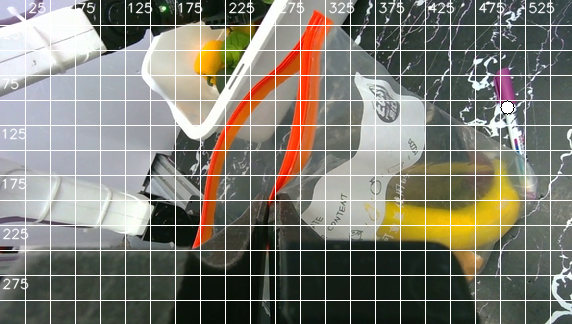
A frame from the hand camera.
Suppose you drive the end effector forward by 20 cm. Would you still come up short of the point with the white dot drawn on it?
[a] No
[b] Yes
a
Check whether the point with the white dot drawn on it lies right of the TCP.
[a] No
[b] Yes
b
